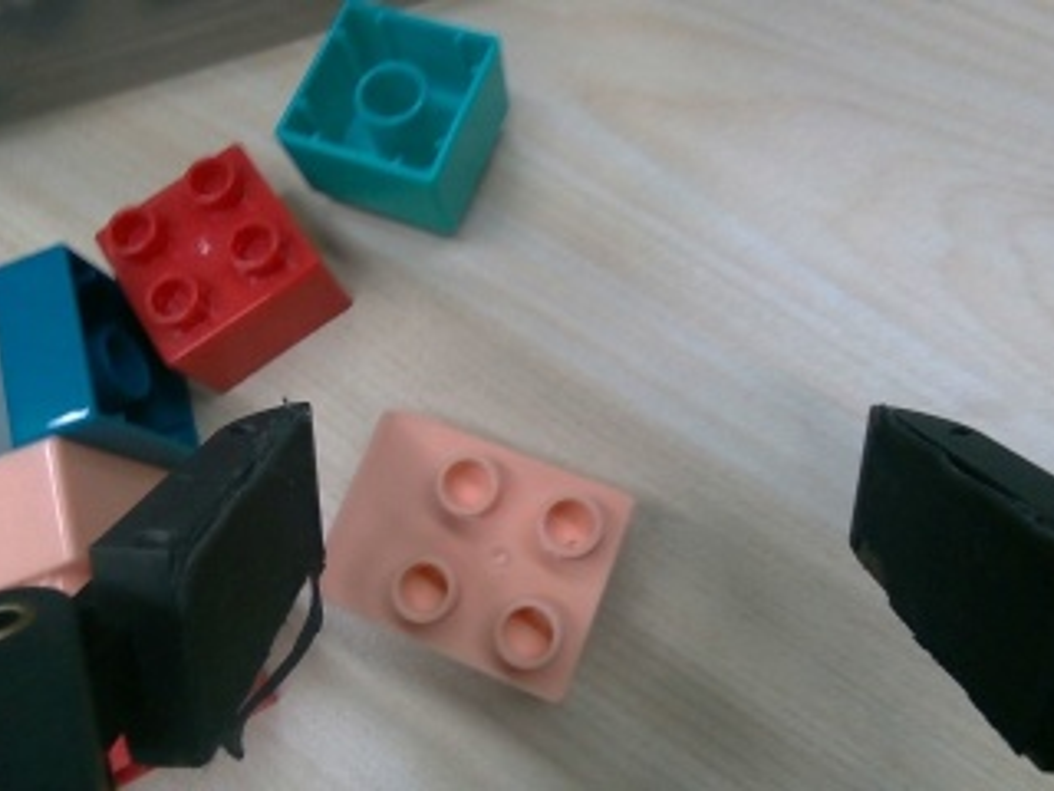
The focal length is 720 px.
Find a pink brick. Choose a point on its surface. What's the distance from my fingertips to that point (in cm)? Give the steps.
Where the fingertips would meet: pixel (578, 450), depth ≈ 11.2 cm
Pink brick: pixel (479, 555), depth ≈ 10.9 cm
Ahead = object depth - fingertip depth = 10.9 - 11.2 = -0.3 cm
Right of the fingertips ≈ -1.5 cm
Down from the fingertips ≈ 1.6 cm
Total distance = √(ahead² + right² + down²) = √((-0.3)² + (-1.5)² + 1.6²) = 2.2 cm
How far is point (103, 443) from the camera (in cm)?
11.3
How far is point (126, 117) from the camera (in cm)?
15.8
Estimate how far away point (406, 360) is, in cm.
13.7
